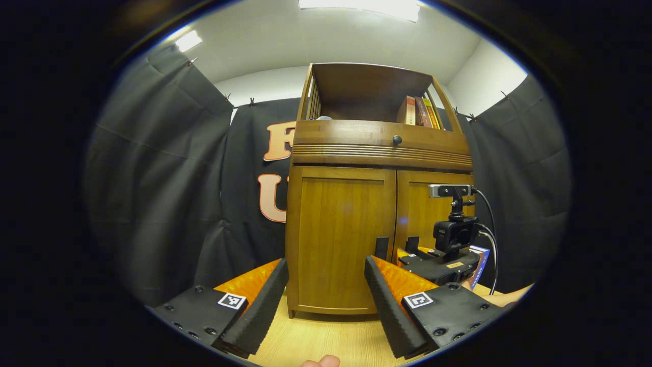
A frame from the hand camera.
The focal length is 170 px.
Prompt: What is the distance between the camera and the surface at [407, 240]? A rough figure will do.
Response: The depth is 15 in.

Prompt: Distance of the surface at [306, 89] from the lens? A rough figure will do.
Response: It's 21 in away.

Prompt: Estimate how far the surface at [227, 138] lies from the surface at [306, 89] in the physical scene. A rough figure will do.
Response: It comes to 31 in.

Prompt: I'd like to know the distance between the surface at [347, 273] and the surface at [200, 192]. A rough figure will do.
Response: approx 35 in

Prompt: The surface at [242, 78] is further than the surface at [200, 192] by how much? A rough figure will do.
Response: Around 27 in deeper.

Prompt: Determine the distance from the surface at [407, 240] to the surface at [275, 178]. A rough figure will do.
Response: My estimate is 32 in.

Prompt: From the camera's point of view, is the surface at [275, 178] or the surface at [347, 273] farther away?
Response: That would be the surface at [275, 178].

